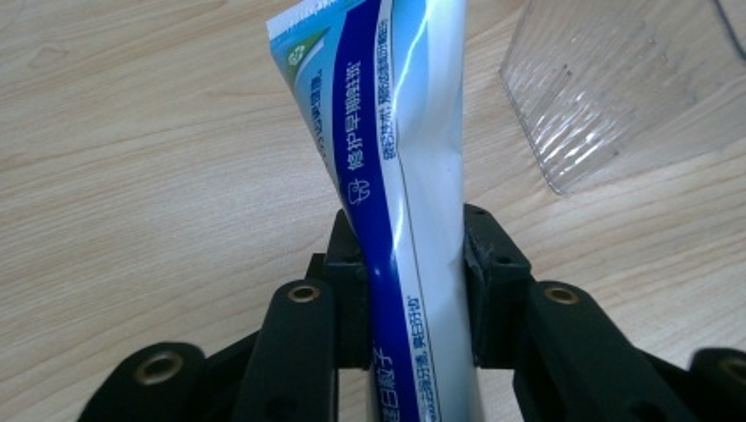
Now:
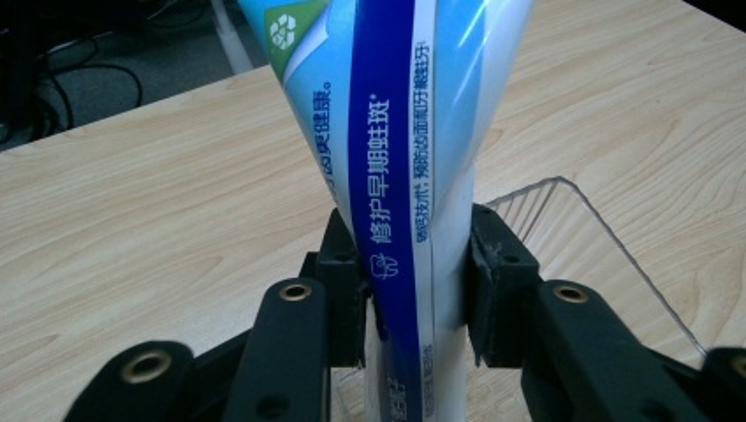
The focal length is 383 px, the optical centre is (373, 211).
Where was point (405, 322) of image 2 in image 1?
moved
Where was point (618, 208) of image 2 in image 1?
out of view
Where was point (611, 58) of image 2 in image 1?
out of view
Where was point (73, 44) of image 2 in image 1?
out of view
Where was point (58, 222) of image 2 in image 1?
out of view
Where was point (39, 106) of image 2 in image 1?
out of view
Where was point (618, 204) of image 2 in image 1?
out of view
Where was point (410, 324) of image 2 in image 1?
moved
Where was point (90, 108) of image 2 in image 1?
out of view
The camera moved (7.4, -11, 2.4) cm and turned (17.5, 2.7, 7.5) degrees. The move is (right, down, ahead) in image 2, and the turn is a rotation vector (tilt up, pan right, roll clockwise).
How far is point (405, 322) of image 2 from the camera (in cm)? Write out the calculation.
Same point in image 1: it moved, so can't triangulate
Depth by eye ≈ 8.0 cm
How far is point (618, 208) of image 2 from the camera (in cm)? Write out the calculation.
Same point in image 1: out of view, so can't triangulate
Depth by eye ≈ 26.3 cm
